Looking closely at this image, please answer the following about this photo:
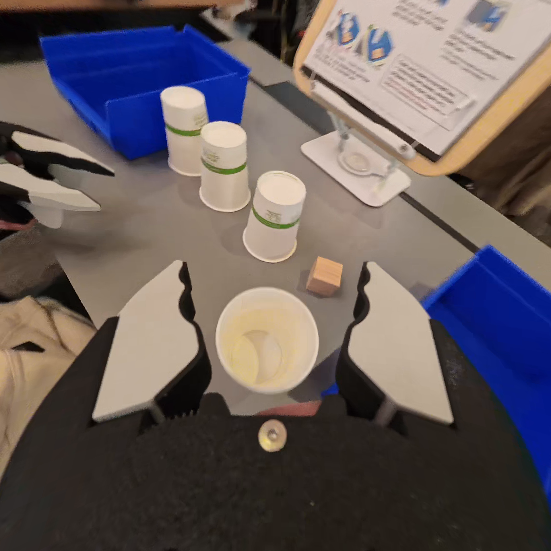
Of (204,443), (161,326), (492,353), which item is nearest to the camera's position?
(204,443)

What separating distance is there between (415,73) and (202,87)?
1.116 ft

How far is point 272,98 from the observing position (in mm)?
614

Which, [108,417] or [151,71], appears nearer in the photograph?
[108,417]

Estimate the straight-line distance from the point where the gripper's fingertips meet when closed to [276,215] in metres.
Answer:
0.162

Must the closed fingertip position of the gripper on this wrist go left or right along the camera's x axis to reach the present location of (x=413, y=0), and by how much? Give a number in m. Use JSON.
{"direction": "right", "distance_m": 0.188}

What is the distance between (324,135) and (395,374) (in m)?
0.622

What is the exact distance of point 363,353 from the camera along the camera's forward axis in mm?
72

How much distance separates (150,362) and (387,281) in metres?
0.098

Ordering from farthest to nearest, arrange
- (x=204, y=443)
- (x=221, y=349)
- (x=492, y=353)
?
(x=492, y=353) → (x=221, y=349) → (x=204, y=443)

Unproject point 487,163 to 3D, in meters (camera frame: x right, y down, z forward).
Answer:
(1.054, -0.558, 1.152)

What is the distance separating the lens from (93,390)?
61 mm

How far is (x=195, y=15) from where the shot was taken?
2.318 feet

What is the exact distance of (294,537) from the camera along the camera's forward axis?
3.7 centimetres

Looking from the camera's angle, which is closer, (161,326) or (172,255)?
(161,326)

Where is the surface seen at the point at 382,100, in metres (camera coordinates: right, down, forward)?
(0.164, -0.267, 0.353)

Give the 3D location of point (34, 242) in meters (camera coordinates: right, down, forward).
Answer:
(-1.128, -0.153, 1.084)

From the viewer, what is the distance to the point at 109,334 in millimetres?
77

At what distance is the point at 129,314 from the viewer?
0.085 metres

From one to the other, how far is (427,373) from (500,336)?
40.4 cm

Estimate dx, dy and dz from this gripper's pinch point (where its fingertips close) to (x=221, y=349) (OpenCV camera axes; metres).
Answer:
(-0.044, 0.070, 0.046)

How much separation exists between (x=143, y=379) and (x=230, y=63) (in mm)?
618

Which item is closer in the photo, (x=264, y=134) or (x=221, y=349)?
(x=221, y=349)

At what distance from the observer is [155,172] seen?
418 millimetres

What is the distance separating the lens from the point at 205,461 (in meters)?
0.045

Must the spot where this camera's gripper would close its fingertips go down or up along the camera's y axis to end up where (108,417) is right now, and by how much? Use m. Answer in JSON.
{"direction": "down", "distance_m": 0.044}

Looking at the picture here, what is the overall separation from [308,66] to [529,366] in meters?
0.583
